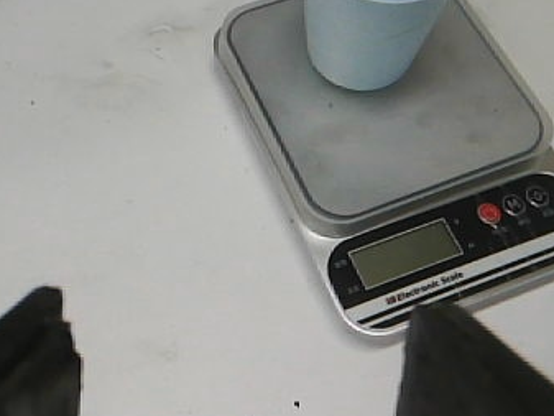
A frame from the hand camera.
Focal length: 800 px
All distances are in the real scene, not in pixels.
### What distance separates the point at x=148, y=245 from the point at x=232, y=84?
11.3 cm

### What distance separates the point at x=461, y=153 from the point at x=380, y=106?
4.8 cm

### What distance separates the point at x=319, y=364 from the point at x=270, y=140?
11.4 cm

### does the point at x=232, y=84 exceed 24 cm in distance from the camera
(yes/no)
yes

### What's the camera depth reading for the point at x=319, y=364?
39.5 cm

### Please tell me the depth of the point at x=461, y=153 as seen from the camera.
41.5 cm

### i need the depth for the point at x=380, y=106
42.4 cm

### Distance of the point at x=270, y=140 from the lens?
41.5 cm

